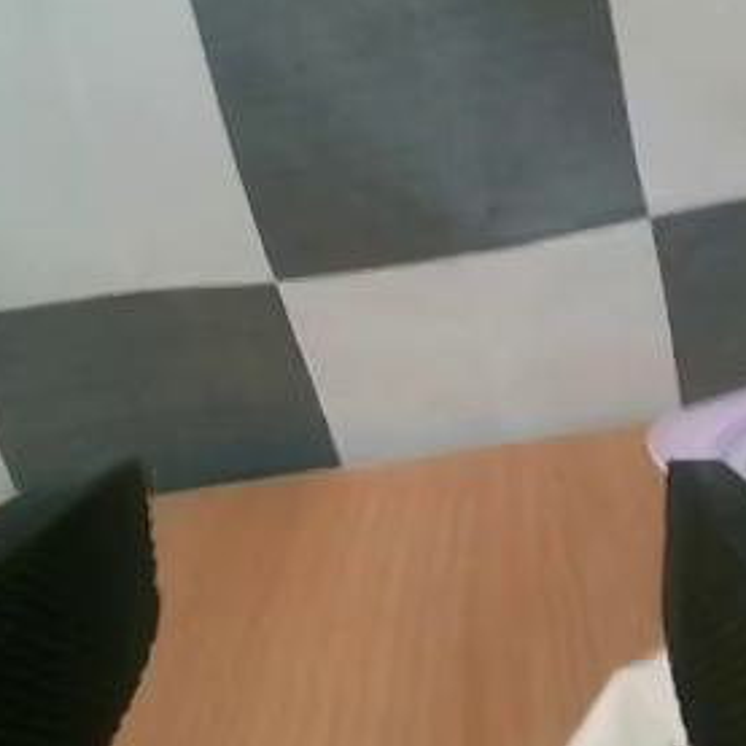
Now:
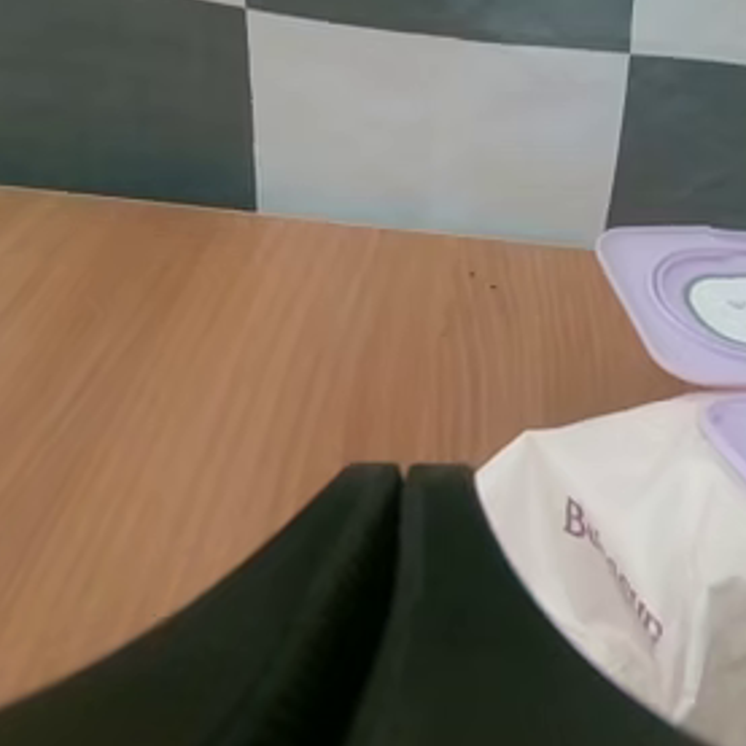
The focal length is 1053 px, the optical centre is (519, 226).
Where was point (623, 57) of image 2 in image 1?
[644, 223]
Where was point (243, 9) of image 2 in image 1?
[274, 283]
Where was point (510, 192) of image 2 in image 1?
[575, 381]
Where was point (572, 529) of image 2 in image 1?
out of view
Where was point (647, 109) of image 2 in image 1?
[683, 265]
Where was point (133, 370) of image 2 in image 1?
[248, 671]
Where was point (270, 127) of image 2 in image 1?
[330, 384]
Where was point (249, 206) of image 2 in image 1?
[333, 462]
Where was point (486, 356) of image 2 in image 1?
[590, 562]
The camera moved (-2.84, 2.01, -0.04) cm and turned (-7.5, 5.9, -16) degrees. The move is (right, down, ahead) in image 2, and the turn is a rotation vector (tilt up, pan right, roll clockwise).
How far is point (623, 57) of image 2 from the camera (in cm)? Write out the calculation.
Same point in image 1: (644, 223)
Lens distortion: small
Without the rotation = (644, 223) rotated by (7.5, -5.9, 16) degrees = (552, 106)
Parallax in x = 552 - 623 = -71 px
Pixels from centre = 552 - 519 = 33 px
Depth = (focal length × move right - pixels from centre × move ahead) / parallax = (1053 × (-2.84) - 33 × (-0.04)) / (-71) = (-2990.52 - (-1.32)) / (-71) = -2989.2 / (-71) = 42.1 cm
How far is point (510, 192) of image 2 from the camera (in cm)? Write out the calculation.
Same point in image 1: (575, 381)
Lens distortion: small
Without the rotation = (575, 381) rotated by (7.5, -5.9, 16) degrees = (442, 238)
Parallax in x = 442 - 510 = -68 px
Pixels from centre = 442 - 519 = -77 px
Depth = (focal length × move right - pixels from centre × move ahead) / parallax = (1053 × (-2.84) - (-77) × (-0.04)) / (-68) = (-2990.52 - 3.08) / (-68) = -2993.6 / (-68) = 44.0 cm
